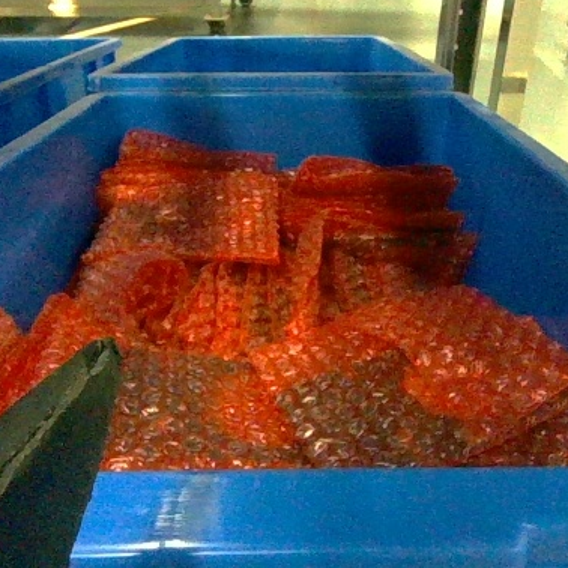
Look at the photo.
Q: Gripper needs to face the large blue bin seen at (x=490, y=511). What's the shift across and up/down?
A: Go 3.1 cm right and 4.7 cm down.
